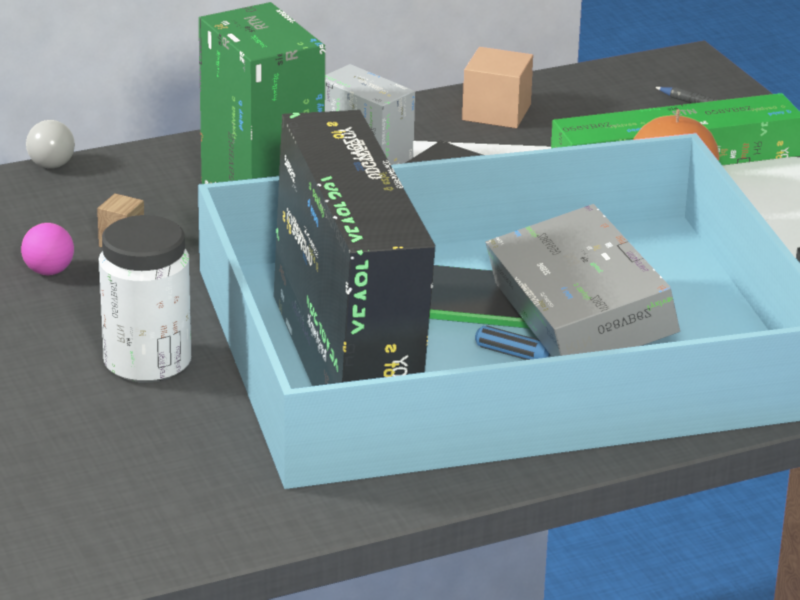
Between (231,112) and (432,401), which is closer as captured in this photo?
(432,401)

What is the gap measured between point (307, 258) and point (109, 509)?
23.6 cm

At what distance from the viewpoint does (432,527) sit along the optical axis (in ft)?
5.44

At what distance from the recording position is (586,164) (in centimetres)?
197.2

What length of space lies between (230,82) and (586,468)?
0.44 m

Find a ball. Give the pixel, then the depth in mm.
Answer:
(50, 144), 2054 mm

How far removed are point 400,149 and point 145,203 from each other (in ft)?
0.69

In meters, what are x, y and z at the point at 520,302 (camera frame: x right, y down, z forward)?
(0.088, 0.002, 1.835)

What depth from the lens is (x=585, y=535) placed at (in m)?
3.18

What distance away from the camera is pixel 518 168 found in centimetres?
195.8

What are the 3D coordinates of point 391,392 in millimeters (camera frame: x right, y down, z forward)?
(-6, 61, 1671)

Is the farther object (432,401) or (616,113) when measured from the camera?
(616,113)

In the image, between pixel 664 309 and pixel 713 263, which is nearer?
pixel 664 309

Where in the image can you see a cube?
(497, 87)

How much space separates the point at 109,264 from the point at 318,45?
269 millimetres

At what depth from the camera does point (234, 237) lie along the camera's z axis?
6.311ft

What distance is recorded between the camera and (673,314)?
69.53 inches

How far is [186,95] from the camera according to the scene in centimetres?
243.1

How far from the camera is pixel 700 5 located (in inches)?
181.51
